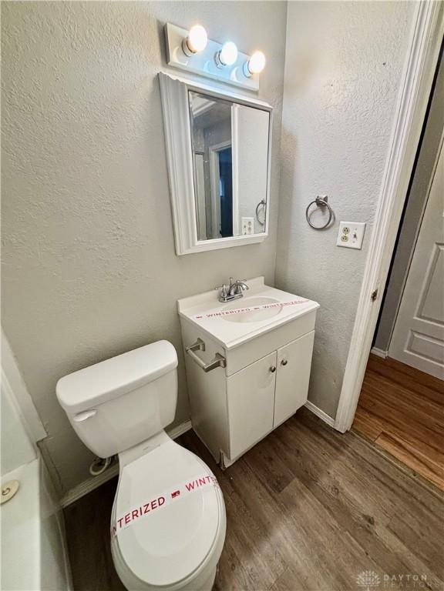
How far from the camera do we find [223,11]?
0.98 metres

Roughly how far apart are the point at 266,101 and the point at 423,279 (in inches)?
63.1

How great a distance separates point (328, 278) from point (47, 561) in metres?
1.52

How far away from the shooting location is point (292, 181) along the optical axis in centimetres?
134

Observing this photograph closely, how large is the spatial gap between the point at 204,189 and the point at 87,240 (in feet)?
1.79

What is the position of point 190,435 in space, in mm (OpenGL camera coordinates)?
(-188, -842, -1464)

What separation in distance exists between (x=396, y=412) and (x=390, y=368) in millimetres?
498

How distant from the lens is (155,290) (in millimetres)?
1135

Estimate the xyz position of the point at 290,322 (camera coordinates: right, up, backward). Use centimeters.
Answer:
(32, -13, -116)

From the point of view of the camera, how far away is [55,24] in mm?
720

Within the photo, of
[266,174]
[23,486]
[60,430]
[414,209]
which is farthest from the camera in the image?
[414,209]

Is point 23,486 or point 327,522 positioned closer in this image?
point 23,486

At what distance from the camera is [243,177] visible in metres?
1.23

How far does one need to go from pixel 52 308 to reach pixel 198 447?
107cm

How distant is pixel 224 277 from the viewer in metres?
1.36

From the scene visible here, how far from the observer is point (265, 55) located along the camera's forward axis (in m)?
1.15

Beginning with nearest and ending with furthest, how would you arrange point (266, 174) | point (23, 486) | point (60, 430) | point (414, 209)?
point (23, 486), point (60, 430), point (266, 174), point (414, 209)

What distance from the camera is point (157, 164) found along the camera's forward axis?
997mm

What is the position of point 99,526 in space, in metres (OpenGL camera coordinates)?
(-0.54, -1.02, -1.07)

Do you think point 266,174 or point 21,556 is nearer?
point 21,556

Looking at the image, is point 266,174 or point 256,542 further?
point 266,174

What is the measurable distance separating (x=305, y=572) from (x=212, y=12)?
2195 millimetres

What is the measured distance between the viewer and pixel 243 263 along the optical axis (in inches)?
55.6
